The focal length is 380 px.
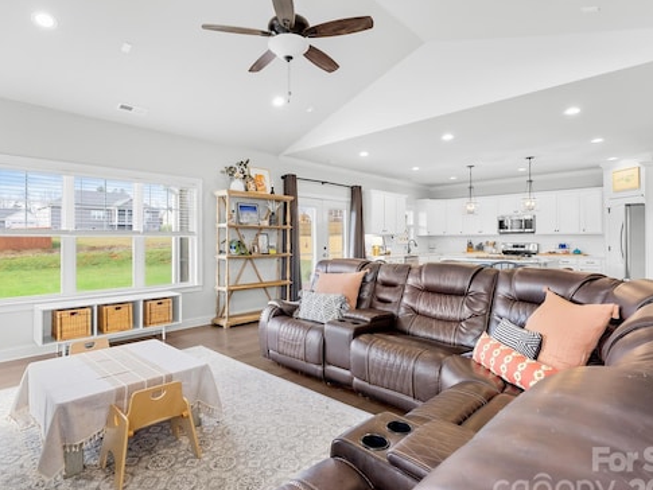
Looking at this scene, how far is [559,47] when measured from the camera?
3.74m

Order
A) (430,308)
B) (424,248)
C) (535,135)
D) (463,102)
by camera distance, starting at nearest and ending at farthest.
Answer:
(430,308), (463,102), (535,135), (424,248)

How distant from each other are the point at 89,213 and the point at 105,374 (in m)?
2.96

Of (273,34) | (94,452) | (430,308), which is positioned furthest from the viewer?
(430,308)

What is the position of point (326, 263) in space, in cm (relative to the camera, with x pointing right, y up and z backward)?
(-1, -20, -430)

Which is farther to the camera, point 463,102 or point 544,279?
point 463,102

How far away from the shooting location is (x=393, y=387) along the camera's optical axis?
9.20 feet

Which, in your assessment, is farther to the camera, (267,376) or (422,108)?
(422,108)

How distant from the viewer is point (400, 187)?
9593 mm

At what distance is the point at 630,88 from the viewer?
388cm

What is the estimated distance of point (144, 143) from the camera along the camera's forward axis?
4.82 metres

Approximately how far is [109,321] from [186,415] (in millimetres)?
2602

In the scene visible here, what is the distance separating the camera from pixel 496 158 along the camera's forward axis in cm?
698

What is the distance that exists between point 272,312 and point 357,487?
8.74ft

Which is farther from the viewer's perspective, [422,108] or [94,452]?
[422,108]

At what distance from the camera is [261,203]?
20.3 feet

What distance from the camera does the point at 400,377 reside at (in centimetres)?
275

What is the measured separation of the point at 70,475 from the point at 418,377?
2.12 m

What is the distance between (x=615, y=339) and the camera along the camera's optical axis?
1.81 meters

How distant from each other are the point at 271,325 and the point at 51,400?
2.06m

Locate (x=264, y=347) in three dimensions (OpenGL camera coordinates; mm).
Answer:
(-635, -1036, -3835)

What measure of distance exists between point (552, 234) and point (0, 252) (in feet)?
31.4

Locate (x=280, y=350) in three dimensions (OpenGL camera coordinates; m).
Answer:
(-0.45, -1.01, -3.66)
